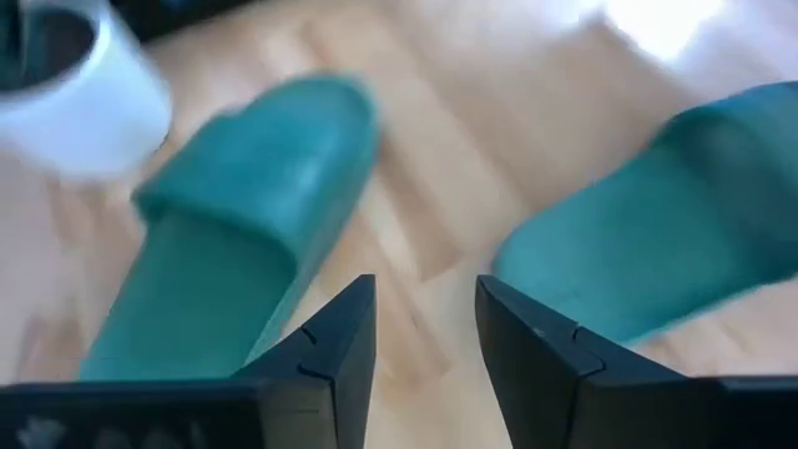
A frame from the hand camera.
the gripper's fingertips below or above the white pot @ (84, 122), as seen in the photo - below
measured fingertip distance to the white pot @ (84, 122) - 0.251 meters
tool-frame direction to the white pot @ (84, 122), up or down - up
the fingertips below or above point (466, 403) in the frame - above
